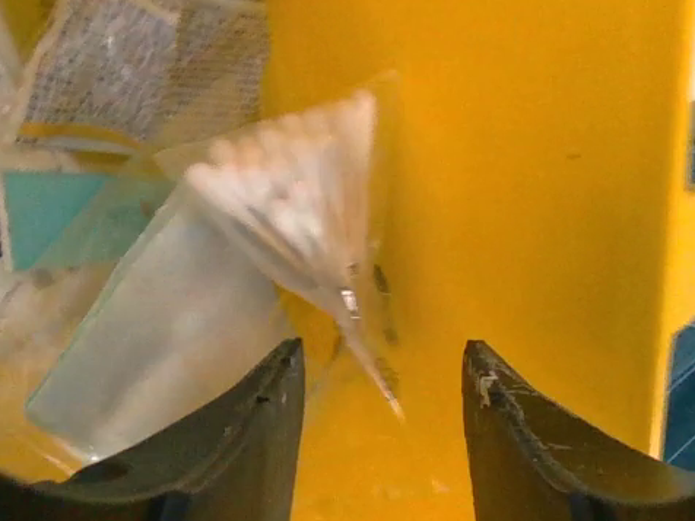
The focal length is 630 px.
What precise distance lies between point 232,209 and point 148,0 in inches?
1.78

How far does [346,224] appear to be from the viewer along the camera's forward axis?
0.143m

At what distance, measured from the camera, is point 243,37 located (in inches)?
5.71

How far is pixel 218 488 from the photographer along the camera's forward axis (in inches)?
3.05

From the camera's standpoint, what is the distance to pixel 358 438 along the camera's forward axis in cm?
18.7

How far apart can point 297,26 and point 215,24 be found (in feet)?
0.077

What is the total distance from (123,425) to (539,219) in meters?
0.099

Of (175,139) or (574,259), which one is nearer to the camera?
(574,259)

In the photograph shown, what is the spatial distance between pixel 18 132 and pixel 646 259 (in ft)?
0.397

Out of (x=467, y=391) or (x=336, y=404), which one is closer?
(x=467, y=391)

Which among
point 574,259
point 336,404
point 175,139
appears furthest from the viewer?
point 336,404

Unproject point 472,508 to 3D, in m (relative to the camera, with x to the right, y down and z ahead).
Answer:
(0.036, 0.071, 0.176)

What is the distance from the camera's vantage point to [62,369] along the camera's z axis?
5.07 inches

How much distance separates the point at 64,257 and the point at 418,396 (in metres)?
0.103

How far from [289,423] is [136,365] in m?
0.035

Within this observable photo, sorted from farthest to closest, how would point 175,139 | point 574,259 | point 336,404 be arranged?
point 336,404 > point 175,139 > point 574,259

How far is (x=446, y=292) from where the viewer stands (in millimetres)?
157

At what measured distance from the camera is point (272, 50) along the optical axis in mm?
159

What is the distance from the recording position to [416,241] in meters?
0.157

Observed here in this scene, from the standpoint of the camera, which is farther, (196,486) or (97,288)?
(97,288)

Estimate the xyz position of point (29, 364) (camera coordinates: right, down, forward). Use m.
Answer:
(-0.069, 0.023, 0.141)

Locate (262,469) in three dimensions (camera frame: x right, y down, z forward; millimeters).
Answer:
(-14, 33, 101)

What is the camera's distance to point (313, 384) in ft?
0.577
